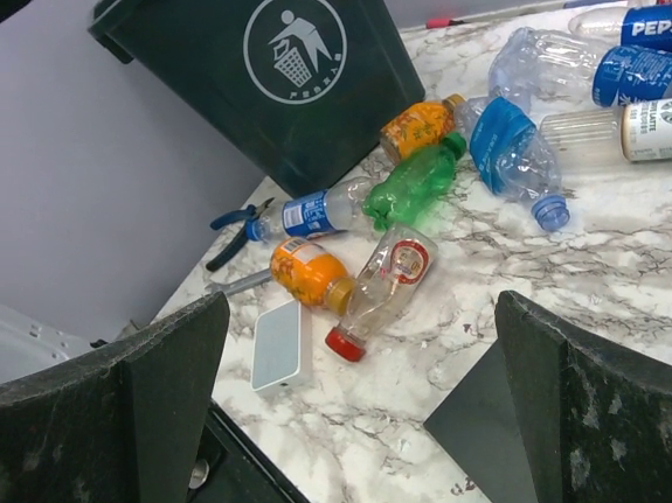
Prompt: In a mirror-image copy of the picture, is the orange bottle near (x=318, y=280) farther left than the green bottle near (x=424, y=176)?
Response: no

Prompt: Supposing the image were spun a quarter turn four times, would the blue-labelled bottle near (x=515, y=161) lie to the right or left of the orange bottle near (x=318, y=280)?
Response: right

